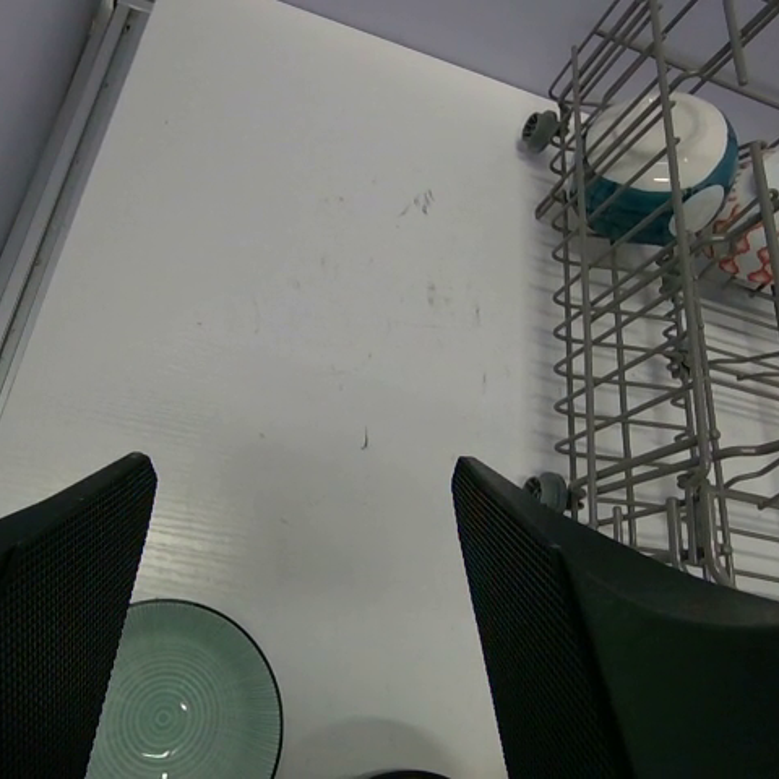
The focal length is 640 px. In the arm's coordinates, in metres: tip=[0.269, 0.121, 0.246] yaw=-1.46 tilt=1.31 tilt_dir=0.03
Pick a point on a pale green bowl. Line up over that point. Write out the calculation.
Pale green bowl: pixel (192, 701)
Going straight down, the gripper lands at: (202, 588)
Offset right in the picture ≈ -0.003 m
Offset up in the picture ≈ -0.058 m
Picture right, in the arm's axes = (cos(yaw), sin(yaw)) = (cos(-1.46), sin(-1.46)) = (0.111, -0.994)
Picture up, in the arm's axes = (-sin(yaw), cos(yaw)) = (0.994, 0.111)
Move = offset right · picture right + offset up · picture up = -0.003 · (0.111, -0.994) + (-0.058) · (0.994, 0.111) = (-0.058, -0.003) m
Target = tip + move = (0.269, 0.121) + (-0.058, -0.003) = (0.211, 0.118) m
Distance to move = √((-0.058)² + (-0.003)²) = 0.058 m
Lined up before moving (within 0.02 m)? 0.058 ≥ 0.02, so no
